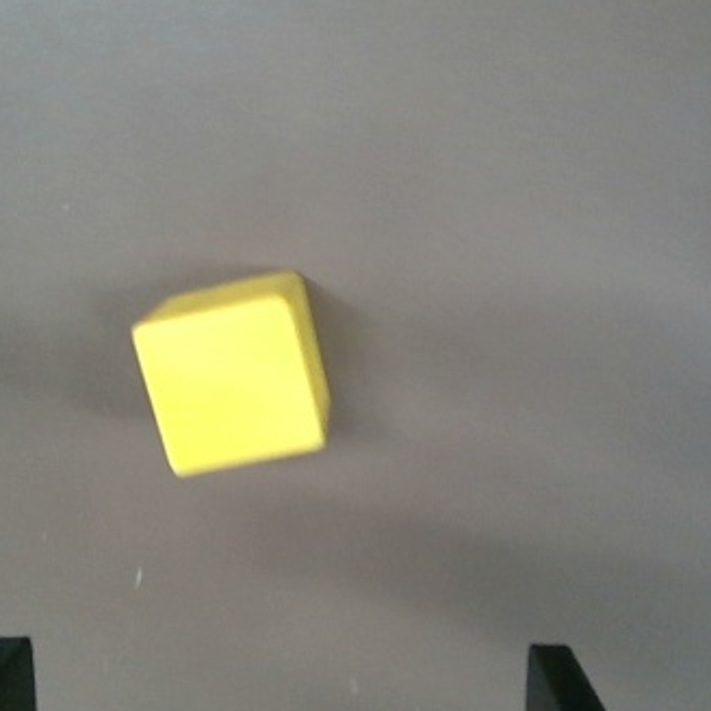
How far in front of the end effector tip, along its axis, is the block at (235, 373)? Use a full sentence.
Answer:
In the pointing direction, the distance still to close between the jaws and the block at (235, 373) is 3.8 inches.
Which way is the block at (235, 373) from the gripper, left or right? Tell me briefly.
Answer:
The block at (235, 373) is positioned to the gripper's left.
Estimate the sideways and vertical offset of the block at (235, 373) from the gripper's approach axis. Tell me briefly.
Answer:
Move 0.8 inches to the left and 1.7 inches up.
